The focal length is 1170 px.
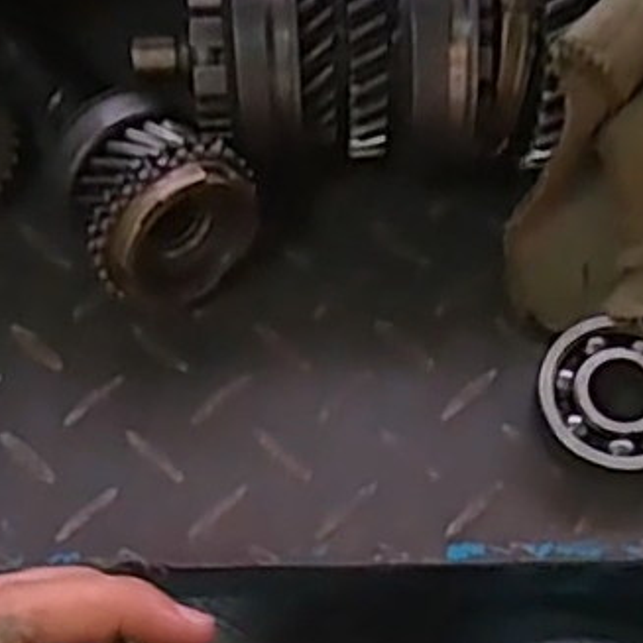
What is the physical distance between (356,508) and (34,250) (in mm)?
141

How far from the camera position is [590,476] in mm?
365

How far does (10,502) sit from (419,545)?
0.127 m

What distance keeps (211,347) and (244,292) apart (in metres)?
0.023

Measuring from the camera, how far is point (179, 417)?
1.234 ft

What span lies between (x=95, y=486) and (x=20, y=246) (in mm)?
91

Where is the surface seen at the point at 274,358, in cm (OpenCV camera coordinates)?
(-1.5, 1.2, 38.4)

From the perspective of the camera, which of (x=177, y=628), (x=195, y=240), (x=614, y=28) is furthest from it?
(x=195, y=240)

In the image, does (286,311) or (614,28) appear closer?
(614,28)

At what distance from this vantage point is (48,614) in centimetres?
28.2

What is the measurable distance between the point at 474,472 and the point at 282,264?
0.097 metres

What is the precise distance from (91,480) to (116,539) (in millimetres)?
21

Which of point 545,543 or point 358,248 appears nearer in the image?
point 545,543

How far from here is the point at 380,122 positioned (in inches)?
14.52

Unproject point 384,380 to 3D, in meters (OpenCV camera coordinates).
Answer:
(0.020, 0.019, 0.381)

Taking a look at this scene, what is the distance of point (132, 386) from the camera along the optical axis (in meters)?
0.381

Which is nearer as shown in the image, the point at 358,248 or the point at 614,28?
the point at 614,28

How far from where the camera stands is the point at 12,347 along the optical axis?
15.26 inches

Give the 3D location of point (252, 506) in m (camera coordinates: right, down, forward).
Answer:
(-0.021, 0.057, 0.362)

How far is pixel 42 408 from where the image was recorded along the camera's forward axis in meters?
0.379

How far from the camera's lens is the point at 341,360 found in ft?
1.260

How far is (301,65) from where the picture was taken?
360 mm

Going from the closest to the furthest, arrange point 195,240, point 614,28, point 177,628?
point 177,628, point 614,28, point 195,240
